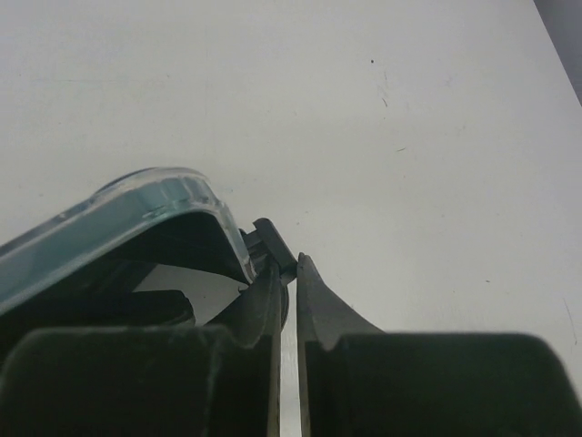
> Which one is farther, camera-wise: the spot at pixel (526, 292) or the spot at pixel (159, 33)?
The spot at pixel (159, 33).
> For this image, is the spot at pixel (544, 167) less than 10 inches away from the camera?
No.
> Taking depth into account, what's the distance between the spot at pixel (295, 135) and the spot at pixel (526, 292)?
12 inches.
> How far from the spot at pixel (270, 157) is the spot at pixel (159, 33)?
9 inches.
> Is the camera more than 10 inches away from the spot at pixel (295, 135)?
Yes.
> Say the depth of the spot at pixel (25, 147).
14 inches.
